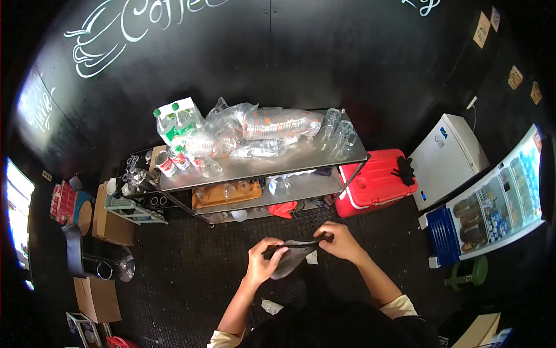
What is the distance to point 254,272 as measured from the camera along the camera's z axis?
34.4 centimetres

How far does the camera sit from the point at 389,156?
121.0 cm

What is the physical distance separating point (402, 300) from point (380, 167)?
1078mm

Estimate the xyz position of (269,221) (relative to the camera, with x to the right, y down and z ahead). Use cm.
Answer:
(-9.3, 32.3, 135.8)

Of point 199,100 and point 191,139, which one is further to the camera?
point 199,100

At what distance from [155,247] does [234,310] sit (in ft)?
4.507

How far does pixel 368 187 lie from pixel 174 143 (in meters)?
1.130

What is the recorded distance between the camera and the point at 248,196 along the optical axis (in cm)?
106.4

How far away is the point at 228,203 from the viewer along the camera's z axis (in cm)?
106.1

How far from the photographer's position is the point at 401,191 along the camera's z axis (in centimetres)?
107.3

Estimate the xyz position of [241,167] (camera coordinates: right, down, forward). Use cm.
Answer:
(-17.6, -5.1, 76.0)

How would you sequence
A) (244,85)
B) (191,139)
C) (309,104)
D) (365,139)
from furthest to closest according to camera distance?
(365,139) → (309,104) → (244,85) → (191,139)

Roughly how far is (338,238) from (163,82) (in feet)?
2.952

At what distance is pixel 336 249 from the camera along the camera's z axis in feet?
1.207

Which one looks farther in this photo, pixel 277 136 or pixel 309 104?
pixel 309 104

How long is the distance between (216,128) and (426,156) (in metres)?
1.641

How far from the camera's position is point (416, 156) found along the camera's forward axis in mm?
1273

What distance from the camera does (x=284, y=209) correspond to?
1.179m

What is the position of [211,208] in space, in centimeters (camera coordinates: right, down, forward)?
(-44.2, 18.2, 104.8)

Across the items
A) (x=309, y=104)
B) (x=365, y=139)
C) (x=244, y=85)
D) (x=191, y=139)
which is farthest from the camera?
(x=365, y=139)

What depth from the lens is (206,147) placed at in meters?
0.609

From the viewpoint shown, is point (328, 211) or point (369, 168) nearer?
point (369, 168)

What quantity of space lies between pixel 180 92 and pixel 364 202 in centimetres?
120.5
